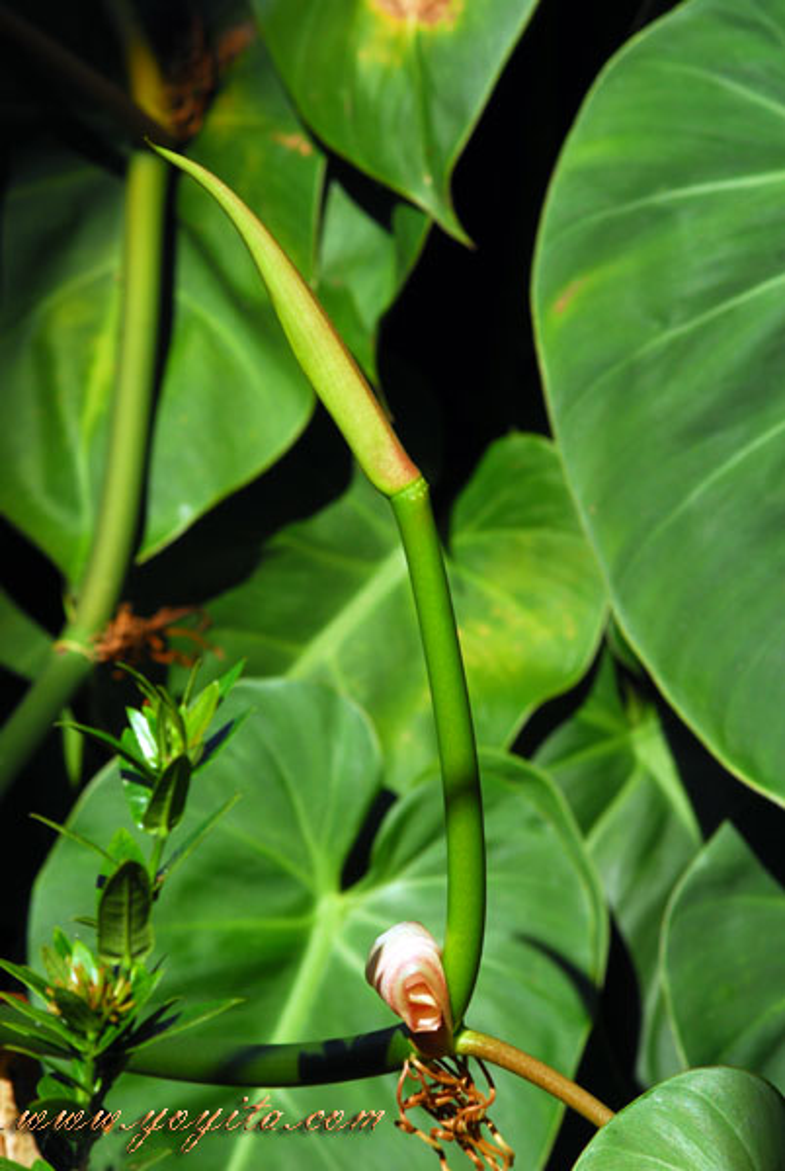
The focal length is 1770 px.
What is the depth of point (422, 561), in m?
0.579
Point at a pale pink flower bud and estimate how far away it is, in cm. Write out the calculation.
Position in the image: (411, 976)
Opposite edges: (391, 928), (434, 1031)
Size in the image = √((434 - 391)² + (1031 - 928)²) = 112 px
Actual size ≈ 3.8 cm
Depth = focal length × actual size / size in the image = 1770 × 3.8 / 112 = 60.1 cm
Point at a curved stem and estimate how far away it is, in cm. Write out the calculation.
Position in the image: (450, 744)
Opposite edges: (418, 483), (461, 1017)
Size in the image = √((461 - 418)² + (1017 - 483)²) = 536 px
Actual size ≈ 17.7 cm
Depth = focal length × actual size / size in the image = 1770 × 17.7 / 536 = 58.4 cm
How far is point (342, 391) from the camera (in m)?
0.568
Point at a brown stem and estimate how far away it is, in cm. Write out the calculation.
Position in the image: (534, 1074)
Opposite edges: (461, 1033), (612, 1117)
Size in the image = √((612 - 461)² + (1117 - 1033)²) = 173 px
Actual size ≈ 6.2 cm
Depth = focal length × actual size / size in the image = 1770 × 6.2 / 173 = 63.4 cm
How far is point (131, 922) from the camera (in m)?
0.651
